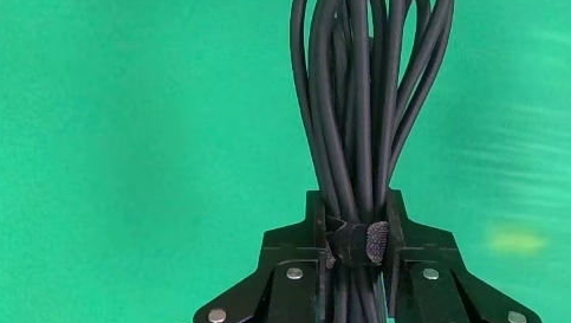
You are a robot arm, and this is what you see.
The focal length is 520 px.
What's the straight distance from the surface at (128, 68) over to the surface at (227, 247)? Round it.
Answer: It comes to 12 cm.
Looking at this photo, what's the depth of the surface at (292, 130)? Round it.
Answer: It's roughly 28 cm from the lens.
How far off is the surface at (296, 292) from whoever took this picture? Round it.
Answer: 11 cm or so.
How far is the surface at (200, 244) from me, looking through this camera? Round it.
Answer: Roughly 30 cm.
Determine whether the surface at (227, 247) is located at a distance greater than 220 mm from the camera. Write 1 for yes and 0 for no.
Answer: 1
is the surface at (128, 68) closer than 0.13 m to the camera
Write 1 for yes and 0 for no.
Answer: 0
